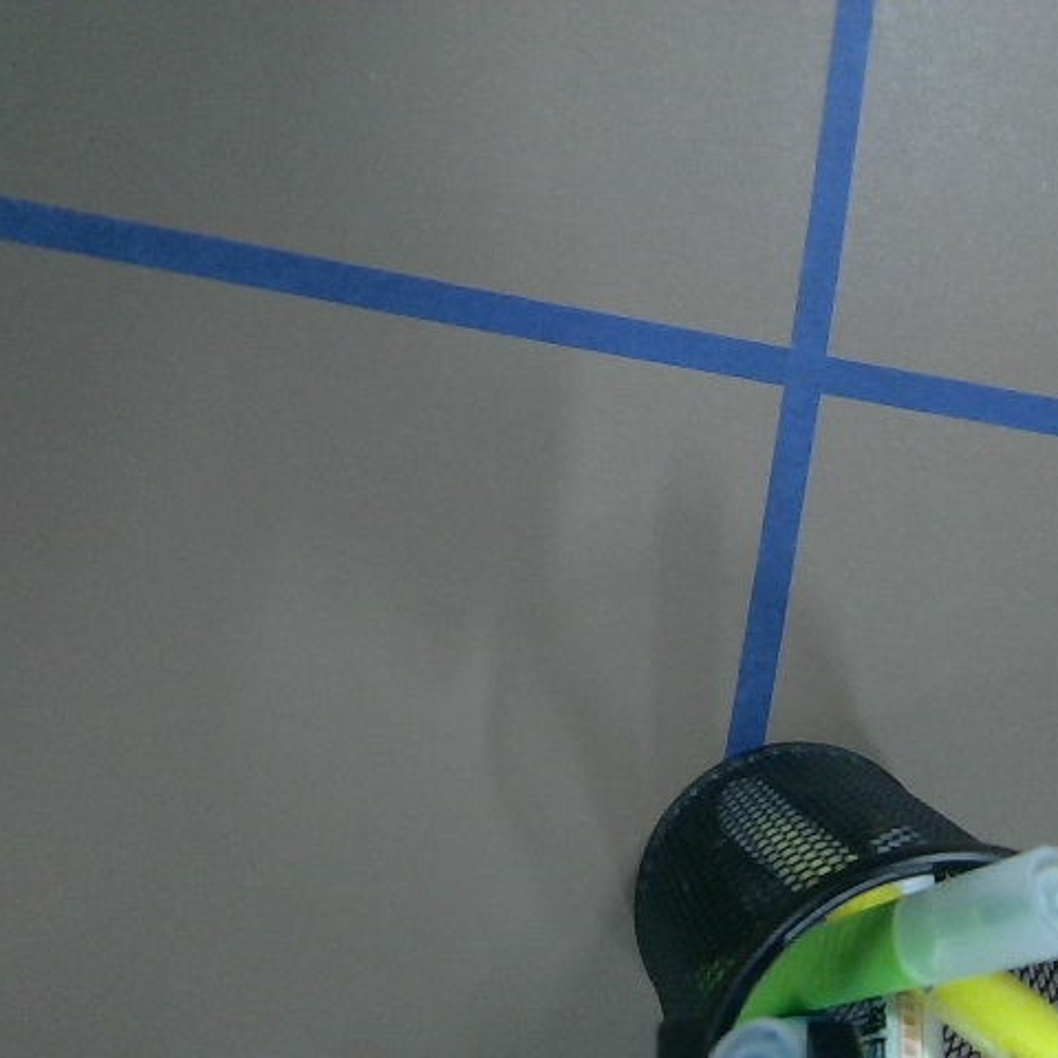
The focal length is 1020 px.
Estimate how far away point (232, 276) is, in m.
0.245
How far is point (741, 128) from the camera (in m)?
0.263
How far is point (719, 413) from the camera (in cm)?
26.3
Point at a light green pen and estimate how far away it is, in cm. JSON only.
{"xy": [1028, 909], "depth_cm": 15.6}
